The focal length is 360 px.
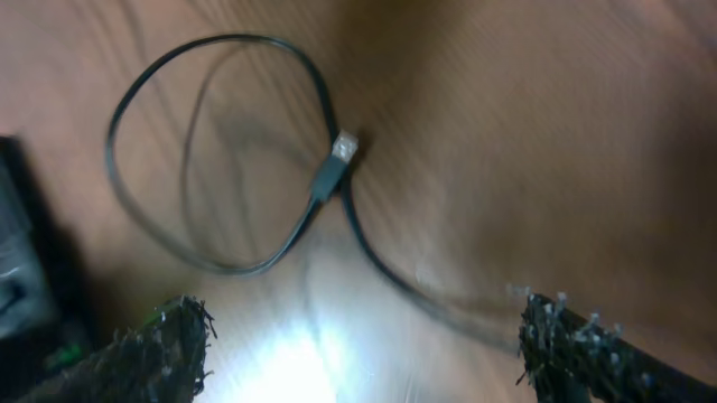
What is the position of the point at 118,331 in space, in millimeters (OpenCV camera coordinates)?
(-180, 100, 273)

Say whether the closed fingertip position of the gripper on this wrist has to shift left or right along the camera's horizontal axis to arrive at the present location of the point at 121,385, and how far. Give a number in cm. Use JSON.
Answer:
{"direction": "left", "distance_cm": 4.0}

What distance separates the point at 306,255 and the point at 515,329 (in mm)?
129

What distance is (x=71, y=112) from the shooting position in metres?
0.31

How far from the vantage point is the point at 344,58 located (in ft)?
0.79

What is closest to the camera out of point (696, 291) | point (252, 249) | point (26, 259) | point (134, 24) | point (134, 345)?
point (134, 345)

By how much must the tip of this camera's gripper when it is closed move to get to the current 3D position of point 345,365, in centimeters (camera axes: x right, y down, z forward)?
(-0.6, 6.5, 12.5)

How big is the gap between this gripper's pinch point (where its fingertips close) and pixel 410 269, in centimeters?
12.3

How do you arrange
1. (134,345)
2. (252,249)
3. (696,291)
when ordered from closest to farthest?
(134,345) < (696,291) < (252,249)

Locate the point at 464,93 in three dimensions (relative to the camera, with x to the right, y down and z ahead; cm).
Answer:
(6.4, -6.3, 21.4)

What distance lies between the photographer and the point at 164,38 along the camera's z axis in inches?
11.36

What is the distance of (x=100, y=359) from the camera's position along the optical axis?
2.47 inches

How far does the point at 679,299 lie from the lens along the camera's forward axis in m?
0.17

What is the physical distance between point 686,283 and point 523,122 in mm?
110

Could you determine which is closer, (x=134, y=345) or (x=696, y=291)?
(x=134, y=345)

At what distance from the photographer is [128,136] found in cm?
28.9

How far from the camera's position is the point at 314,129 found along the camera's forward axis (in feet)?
0.79

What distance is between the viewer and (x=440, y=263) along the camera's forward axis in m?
0.21

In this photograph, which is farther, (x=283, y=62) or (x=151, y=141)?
(x=151, y=141)

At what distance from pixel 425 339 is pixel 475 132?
0.12 meters

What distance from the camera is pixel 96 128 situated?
301 millimetres

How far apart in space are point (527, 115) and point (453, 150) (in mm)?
44

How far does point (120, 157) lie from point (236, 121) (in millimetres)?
110

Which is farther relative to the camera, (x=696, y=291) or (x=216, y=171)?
(x=216, y=171)

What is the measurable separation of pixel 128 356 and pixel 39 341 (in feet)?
0.85

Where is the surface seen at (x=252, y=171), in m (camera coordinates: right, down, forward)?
(-0.071, -0.020, 0.252)

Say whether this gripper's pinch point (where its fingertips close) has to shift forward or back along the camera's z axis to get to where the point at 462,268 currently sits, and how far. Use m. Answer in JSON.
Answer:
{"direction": "forward", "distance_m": 0.110}
